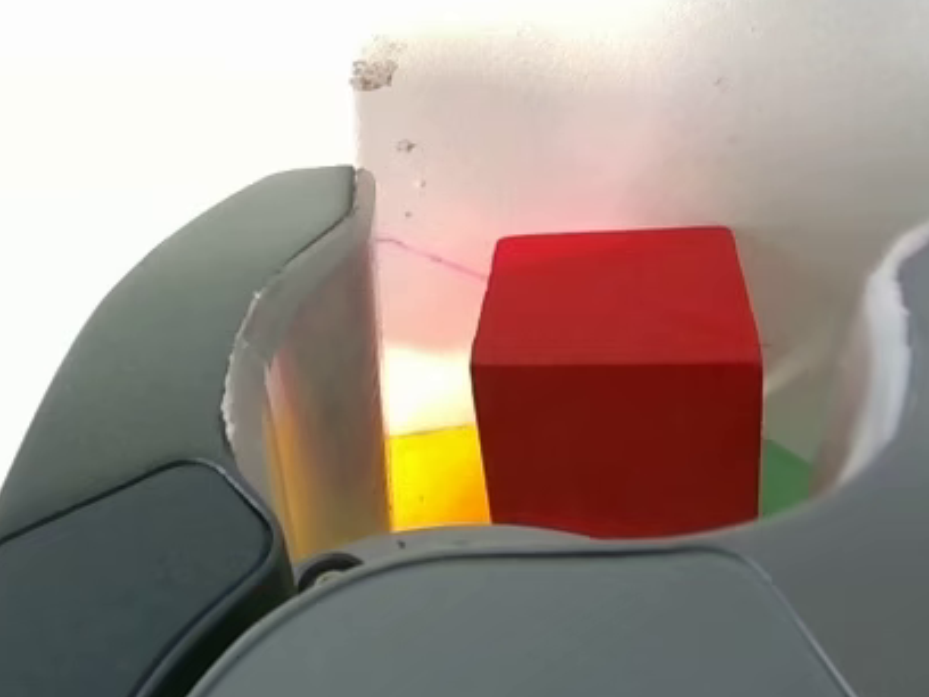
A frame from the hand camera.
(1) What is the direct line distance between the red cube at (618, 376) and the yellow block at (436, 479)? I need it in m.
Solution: 0.071 metres
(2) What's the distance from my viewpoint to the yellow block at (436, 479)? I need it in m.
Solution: 0.184 metres
